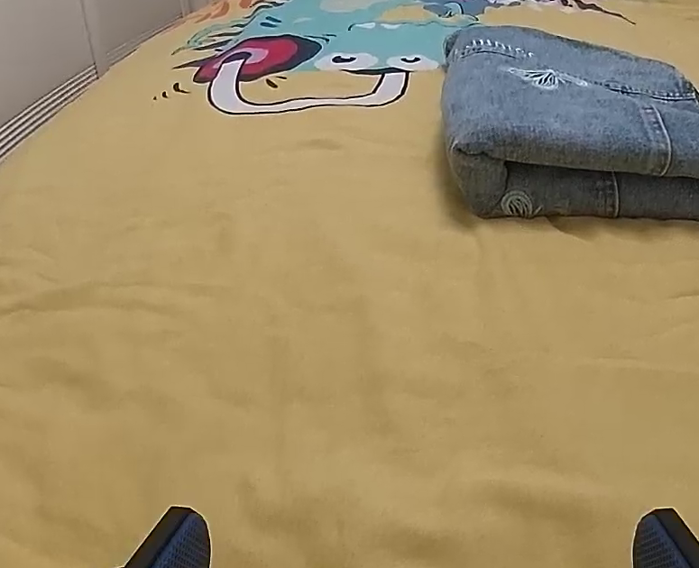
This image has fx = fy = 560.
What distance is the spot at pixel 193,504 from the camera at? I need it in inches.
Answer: 9.1
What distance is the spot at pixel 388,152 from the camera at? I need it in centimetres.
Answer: 46.8
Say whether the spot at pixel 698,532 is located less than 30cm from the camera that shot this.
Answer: yes
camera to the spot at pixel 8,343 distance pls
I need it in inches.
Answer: 13.2
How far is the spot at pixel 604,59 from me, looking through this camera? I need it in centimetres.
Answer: 49.5
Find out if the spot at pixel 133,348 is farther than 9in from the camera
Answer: yes
